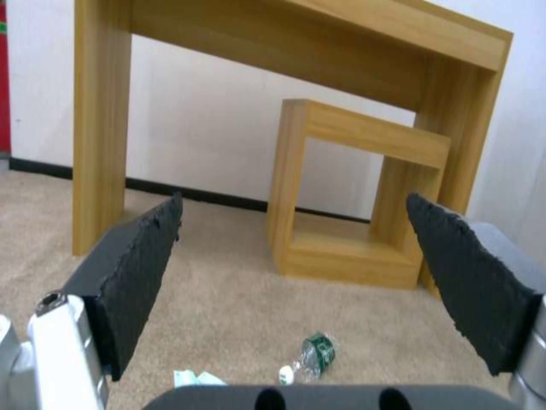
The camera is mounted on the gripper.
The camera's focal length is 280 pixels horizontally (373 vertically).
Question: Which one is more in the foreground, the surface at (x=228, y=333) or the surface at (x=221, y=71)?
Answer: the surface at (x=228, y=333)

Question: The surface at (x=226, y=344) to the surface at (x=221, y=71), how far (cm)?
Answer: approximately 111.2 cm

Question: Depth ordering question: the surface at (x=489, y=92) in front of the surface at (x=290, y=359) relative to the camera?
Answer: no

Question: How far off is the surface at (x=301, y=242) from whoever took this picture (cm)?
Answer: approximately 105.6 cm

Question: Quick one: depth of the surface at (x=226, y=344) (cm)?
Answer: approximately 66.7 cm

